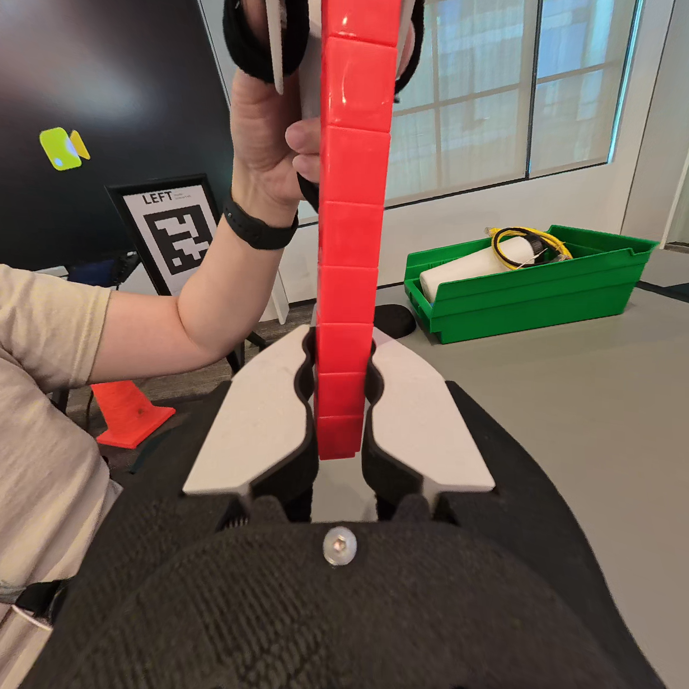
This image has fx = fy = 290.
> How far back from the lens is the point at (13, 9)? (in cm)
I'd say 99.7 cm.
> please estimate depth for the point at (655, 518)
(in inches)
About 7.8 in from the camera.
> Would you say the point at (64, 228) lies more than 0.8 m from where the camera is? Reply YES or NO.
YES.
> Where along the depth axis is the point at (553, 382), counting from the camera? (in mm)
Estimated at 332 mm.
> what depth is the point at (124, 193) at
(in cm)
Estimated at 66.4 cm.
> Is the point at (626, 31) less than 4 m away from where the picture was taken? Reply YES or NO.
YES.
